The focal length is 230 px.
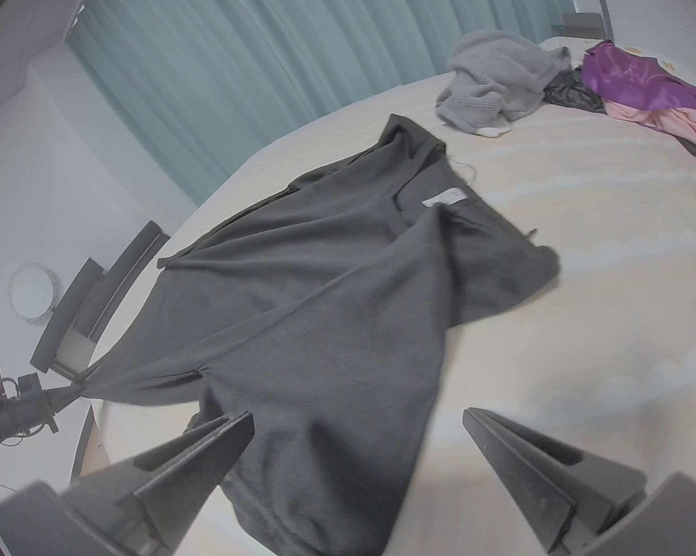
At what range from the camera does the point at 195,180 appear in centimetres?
197.6

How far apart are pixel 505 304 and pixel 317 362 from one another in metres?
0.109

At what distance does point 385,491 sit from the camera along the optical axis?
0.071 metres

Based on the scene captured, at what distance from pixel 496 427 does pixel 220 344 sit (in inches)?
7.98

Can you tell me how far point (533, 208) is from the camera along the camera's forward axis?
0.136 meters

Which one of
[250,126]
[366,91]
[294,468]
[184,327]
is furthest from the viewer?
[250,126]

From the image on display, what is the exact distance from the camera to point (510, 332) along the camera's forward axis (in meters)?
0.096

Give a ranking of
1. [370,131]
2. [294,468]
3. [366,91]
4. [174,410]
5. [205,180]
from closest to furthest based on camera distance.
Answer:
[294,468], [174,410], [370,131], [366,91], [205,180]

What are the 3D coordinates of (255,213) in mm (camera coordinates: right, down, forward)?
(-149, -106, 356)

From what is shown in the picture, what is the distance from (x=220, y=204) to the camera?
2.174ft

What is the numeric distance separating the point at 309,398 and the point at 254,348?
66 mm

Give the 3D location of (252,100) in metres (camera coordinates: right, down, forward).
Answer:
(-0.649, -1.230, 1.309)

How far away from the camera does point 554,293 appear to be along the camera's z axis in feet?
0.315

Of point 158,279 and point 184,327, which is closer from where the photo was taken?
point 184,327

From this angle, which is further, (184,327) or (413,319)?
(184,327)

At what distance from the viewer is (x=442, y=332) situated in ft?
0.362

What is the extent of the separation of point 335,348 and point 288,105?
1.713 meters

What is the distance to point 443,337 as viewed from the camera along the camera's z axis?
10.9 cm

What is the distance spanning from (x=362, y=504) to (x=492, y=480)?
5.4 cm

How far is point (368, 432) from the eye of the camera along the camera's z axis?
0.092 metres

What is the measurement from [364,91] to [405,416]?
1584 mm

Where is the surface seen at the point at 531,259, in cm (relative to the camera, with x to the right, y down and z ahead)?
(10.3, -1.2, 10.9)
